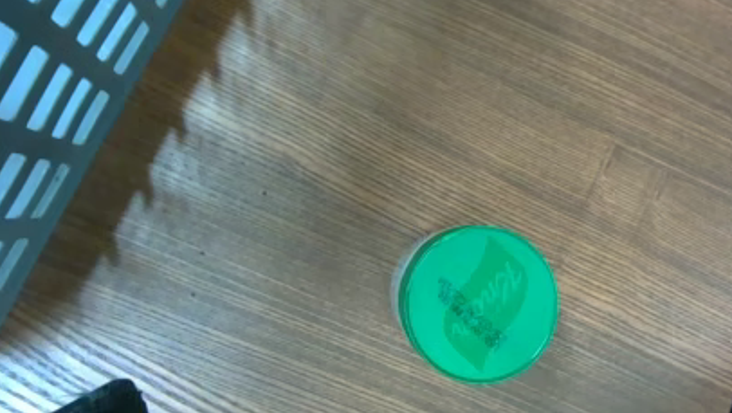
what is distance of point (127,341) to the camera
Give it in inches.
12.6 inches
Which is further off, point (213,195) or point (4,190)?
point (213,195)
How far is point (673,255) from where the picture was taken in inches?
12.7 inches
Distance of point (532,35) from the lens in inches?
13.1 inches
Distance of point (484,35) from camera < 30 inches? True or false?
true
Give an estimate of the distance between point (4,190) and point (532,35). Give it in inches.
10.5 inches
Could you tell me how far apart point (89,192) and point (673,255) really are in inches?
12.8 inches
